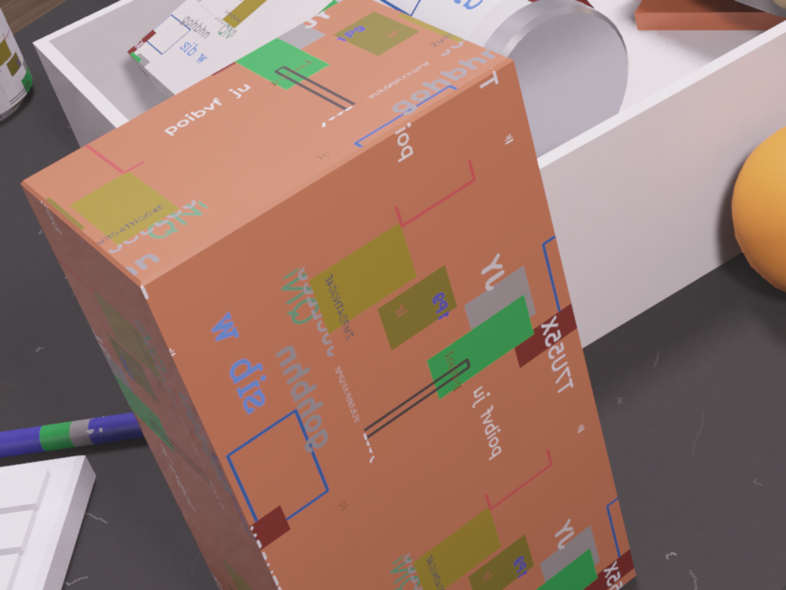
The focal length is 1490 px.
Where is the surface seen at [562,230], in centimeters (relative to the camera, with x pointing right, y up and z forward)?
(5.5, 2.1, 48.3)

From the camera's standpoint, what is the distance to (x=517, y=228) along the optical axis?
347 mm

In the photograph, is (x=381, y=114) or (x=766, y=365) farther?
(x=766, y=365)

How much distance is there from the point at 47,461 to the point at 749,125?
0.265m

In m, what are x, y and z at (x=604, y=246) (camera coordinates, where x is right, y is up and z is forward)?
(0.070, 0.016, 0.495)

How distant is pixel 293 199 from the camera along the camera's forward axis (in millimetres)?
307

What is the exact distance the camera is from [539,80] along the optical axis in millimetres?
562

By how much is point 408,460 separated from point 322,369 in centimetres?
4.0

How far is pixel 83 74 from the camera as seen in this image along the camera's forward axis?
0.654 m

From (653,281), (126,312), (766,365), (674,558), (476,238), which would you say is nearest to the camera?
(126,312)

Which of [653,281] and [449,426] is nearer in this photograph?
[449,426]

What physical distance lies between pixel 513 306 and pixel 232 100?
8.2 centimetres

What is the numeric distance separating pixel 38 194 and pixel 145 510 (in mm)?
196

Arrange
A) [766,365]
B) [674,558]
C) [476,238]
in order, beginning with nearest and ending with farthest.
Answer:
[476,238] → [674,558] → [766,365]

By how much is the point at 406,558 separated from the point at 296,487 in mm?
45

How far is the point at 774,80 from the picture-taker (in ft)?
1.641

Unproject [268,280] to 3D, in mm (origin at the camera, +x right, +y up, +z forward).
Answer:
(-26, 3, 311)

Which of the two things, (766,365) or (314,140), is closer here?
(314,140)

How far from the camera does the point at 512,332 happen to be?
35.9cm

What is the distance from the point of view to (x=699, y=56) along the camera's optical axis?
2.076ft

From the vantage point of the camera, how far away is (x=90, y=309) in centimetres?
35.3

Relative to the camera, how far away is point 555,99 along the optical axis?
569 millimetres

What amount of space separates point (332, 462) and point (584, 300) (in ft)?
0.596
